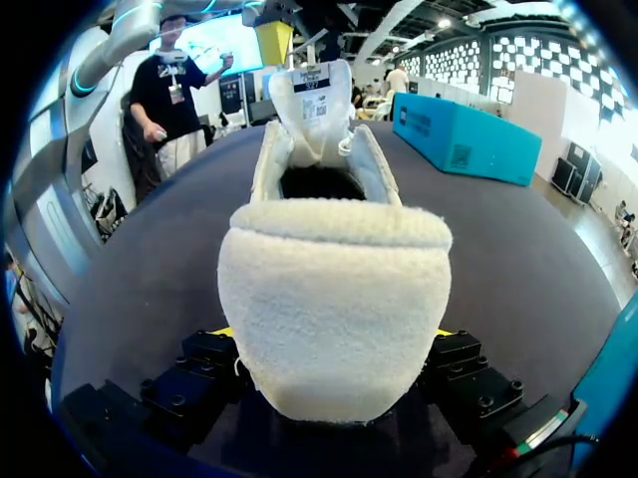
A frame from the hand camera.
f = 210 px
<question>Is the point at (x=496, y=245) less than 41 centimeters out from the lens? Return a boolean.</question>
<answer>True</answer>
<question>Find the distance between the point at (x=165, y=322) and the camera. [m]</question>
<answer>0.132 meters</answer>
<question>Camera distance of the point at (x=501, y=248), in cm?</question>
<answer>19.2 centimeters</answer>
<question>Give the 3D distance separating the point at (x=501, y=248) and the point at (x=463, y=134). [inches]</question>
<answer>9.0 inches</answer>
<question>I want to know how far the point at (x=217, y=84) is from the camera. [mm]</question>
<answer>3019 millimeters</answer>
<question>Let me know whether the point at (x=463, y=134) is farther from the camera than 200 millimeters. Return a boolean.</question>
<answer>True</answer>
